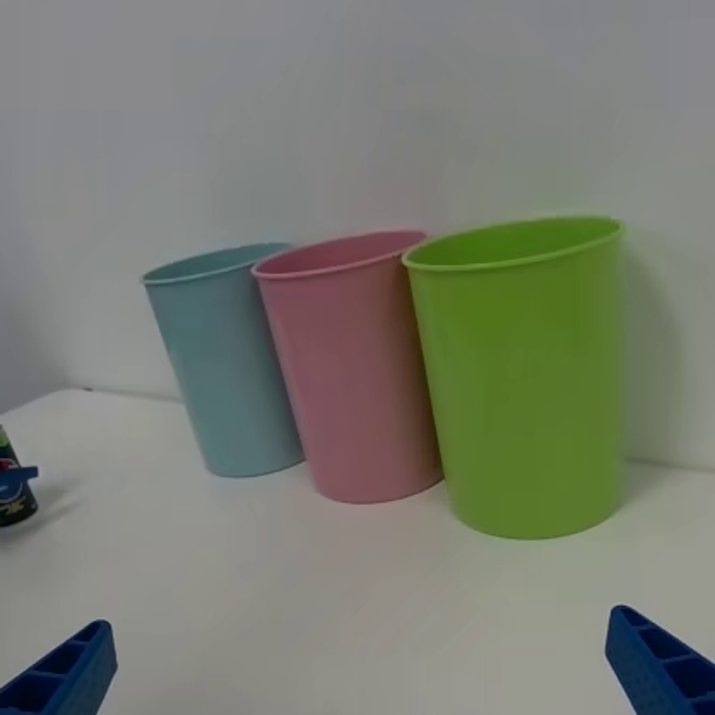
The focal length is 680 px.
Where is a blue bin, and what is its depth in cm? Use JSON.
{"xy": [230, 363], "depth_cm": 66.1}
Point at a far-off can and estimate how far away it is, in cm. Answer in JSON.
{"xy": [11, 510], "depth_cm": 72.7}
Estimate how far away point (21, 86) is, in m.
0.83
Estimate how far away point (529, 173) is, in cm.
52.3
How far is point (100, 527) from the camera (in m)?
0.69
